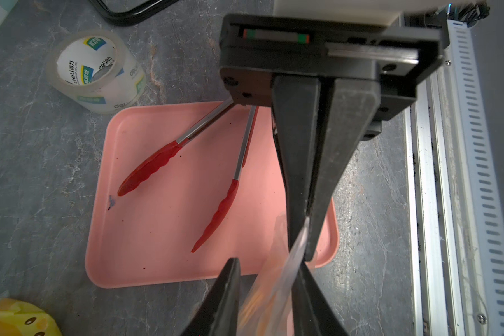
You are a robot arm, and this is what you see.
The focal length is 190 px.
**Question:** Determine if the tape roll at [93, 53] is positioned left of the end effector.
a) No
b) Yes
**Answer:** b

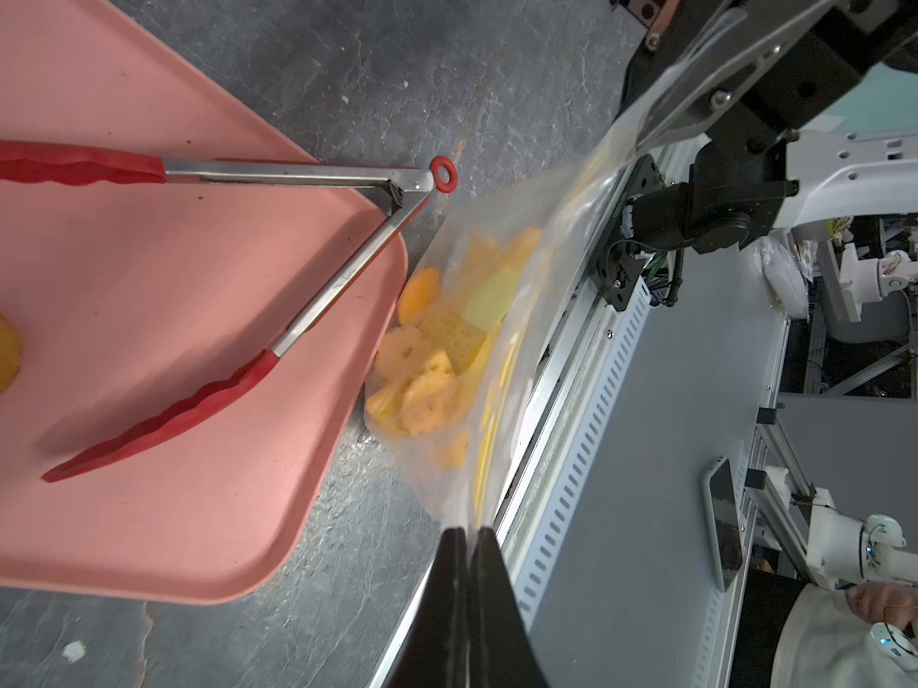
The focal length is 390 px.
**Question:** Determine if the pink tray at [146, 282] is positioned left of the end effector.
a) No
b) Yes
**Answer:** b

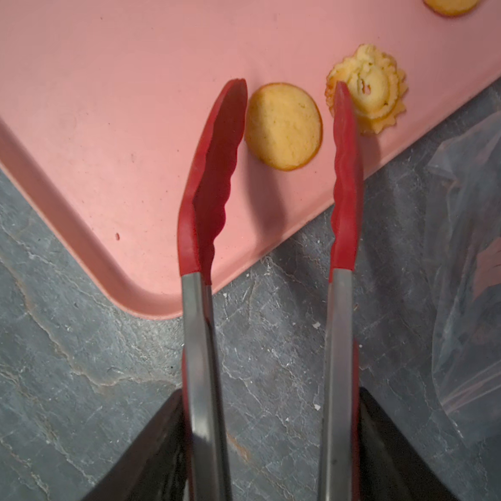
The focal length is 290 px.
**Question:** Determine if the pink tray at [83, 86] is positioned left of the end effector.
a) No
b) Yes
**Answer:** b

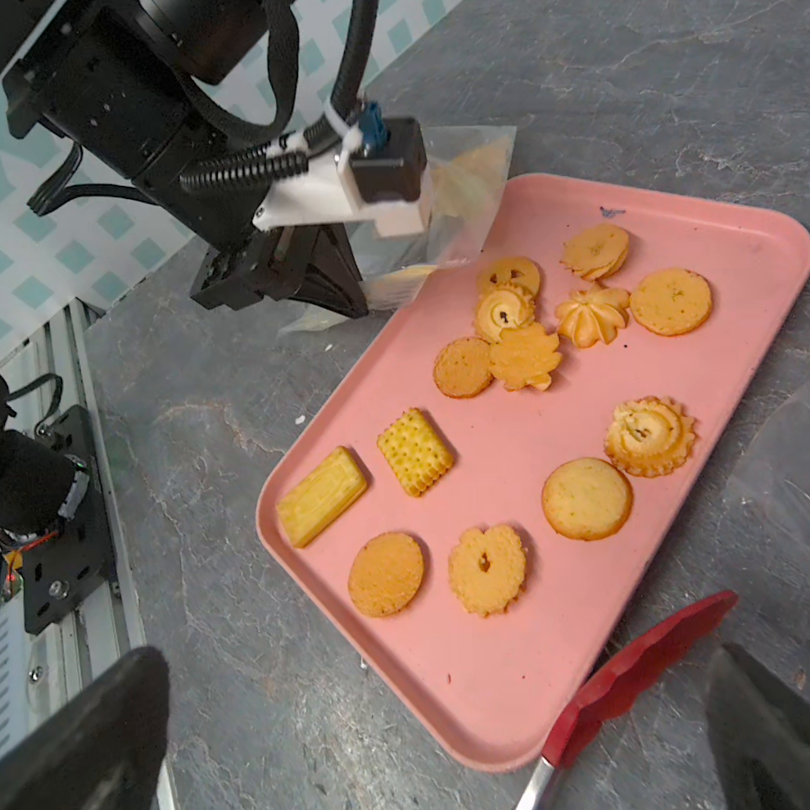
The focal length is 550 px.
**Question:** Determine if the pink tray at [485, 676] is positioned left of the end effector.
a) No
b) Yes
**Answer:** a

